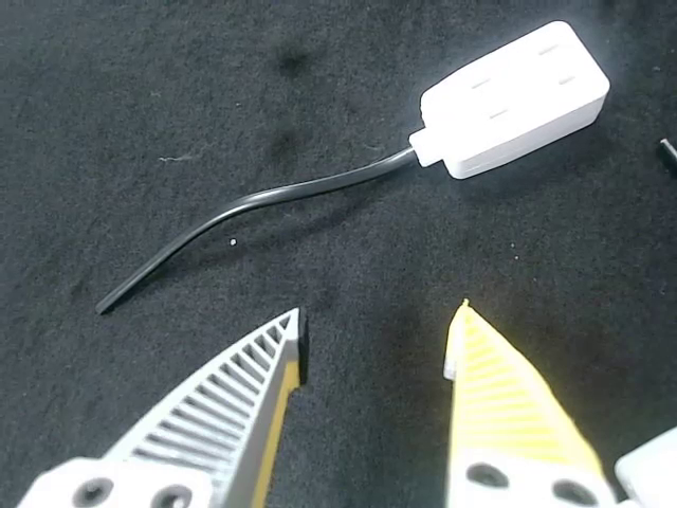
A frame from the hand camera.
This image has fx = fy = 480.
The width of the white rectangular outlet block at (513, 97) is 3.3 cm.
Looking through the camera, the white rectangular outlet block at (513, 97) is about 14.6 cm away.
